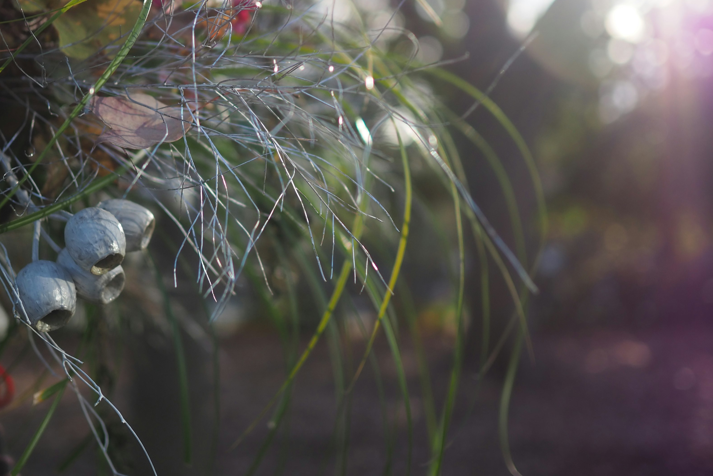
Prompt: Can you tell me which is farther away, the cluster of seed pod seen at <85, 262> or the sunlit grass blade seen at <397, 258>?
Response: The sunlit grass blade

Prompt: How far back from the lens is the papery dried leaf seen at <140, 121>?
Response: 0.227 metres

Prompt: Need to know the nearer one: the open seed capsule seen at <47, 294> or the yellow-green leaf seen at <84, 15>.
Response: The open seed capsule

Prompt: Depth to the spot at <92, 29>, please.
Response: 0.255 metres

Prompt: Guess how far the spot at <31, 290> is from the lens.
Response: 0.203 metres

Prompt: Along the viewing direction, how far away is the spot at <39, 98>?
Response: 0.273 metres

